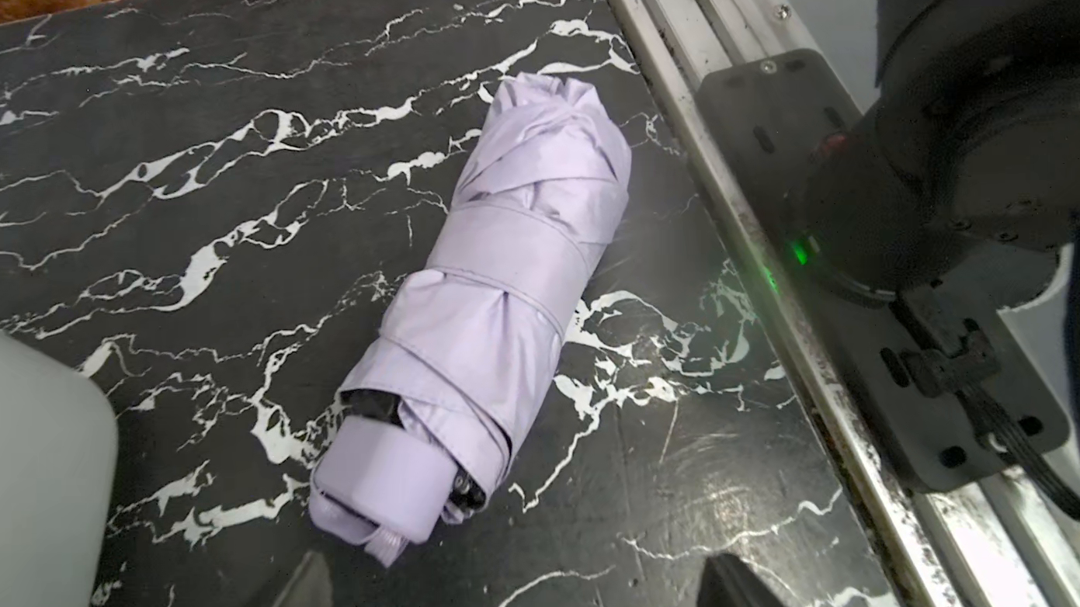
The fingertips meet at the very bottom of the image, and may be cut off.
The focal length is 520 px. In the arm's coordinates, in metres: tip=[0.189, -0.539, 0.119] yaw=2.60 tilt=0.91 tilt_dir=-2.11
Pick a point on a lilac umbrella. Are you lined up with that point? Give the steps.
Lilac umbrella: pixel (448, 383)
Spot straight below the gripper: (520, 564)
Offset right in the image ≈ -0.020 m
Offset up in the image ≈ 0.046 m
Image right, in the arm's axes = (cos(yaw), sin(yaw)) = (cos(2.60), sin(2.60)) = (-0.857, 0.516)
Image up, in the arm's axes = (-sin(yaw), cos(yaw)) = (-0.516, -0.857)
Move = offset right × image right + offset up × image up = -0.020 × (-0.857, 0.516) + 0.046 × (-0.516, -0.857) = (-0.007, -0.050) m
Goal = tip + move = (0.189, -0.539) + (-0.007, -0.050) = (0.182, -0.589) m
Distance to move = √((-0.007)² + (-0.050)²) = 0.050 m
Lined up (within 0.02 m)? 0.050 ≥ 0.02, so no
